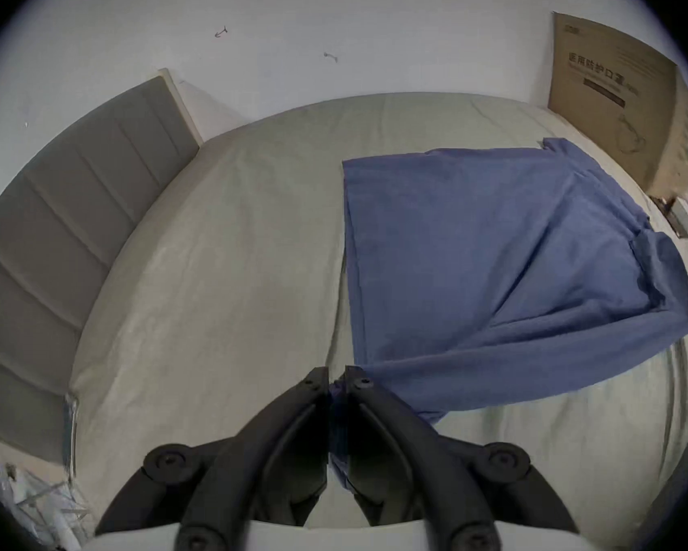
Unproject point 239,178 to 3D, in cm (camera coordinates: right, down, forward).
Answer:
(-21.0, -19.7, 41.0)

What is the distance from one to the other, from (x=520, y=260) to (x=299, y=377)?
23.7 cm

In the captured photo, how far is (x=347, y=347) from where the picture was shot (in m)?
0.190

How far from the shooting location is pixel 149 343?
22.3cm

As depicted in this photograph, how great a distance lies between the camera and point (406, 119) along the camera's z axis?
0.450 metres

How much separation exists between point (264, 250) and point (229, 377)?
0.506 ft

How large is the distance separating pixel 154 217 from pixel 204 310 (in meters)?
0.395

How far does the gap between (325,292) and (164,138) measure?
79.9 cm

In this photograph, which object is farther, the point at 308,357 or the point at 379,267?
the point at 379,267

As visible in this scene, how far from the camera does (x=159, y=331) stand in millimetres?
230

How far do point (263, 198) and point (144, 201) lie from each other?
461 millimetres

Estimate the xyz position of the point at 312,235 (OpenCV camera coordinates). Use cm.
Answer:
(-3.8, -4.8, 27.2)

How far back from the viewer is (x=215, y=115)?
678mm

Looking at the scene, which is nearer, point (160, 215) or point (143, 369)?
point (143, 369)

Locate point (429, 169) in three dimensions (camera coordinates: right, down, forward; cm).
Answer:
(11.8, -14.4, 28.3)

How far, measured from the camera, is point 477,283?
0.188 meters

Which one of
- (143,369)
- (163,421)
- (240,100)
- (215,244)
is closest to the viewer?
(163,421)

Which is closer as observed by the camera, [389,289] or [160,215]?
[389,289]

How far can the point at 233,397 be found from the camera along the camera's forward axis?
0.176 metres

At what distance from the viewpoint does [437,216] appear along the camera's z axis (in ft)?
0.777

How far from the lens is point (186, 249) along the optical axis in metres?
0.311

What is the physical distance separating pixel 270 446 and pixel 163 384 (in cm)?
24.0

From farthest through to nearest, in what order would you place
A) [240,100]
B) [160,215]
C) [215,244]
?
1. [240,100]
2. [160,215]
3. [215,244]
